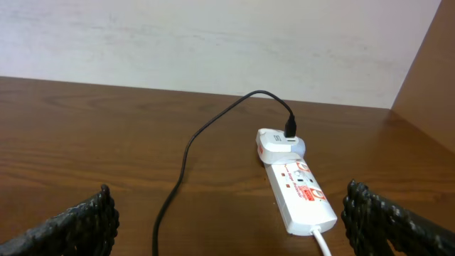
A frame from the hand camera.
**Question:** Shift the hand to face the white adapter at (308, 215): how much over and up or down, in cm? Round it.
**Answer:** 10 cm to the right; 14 cm down.

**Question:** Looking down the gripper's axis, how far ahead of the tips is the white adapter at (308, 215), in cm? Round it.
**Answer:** Roughly 13 cm.

